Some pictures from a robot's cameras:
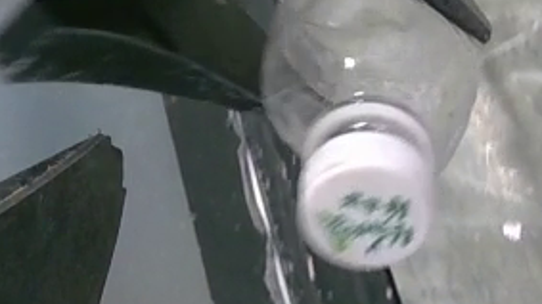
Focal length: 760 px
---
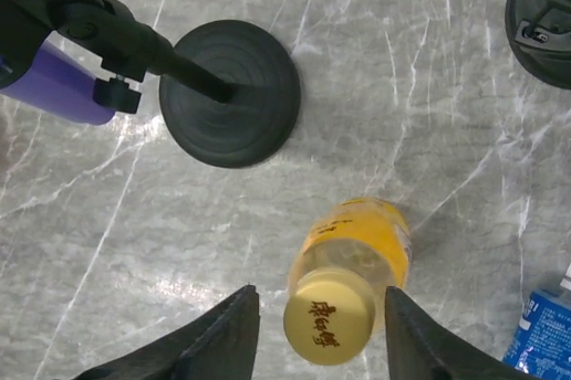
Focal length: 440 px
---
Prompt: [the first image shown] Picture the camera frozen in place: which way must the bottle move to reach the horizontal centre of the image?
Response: left

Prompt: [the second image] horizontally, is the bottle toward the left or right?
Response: right

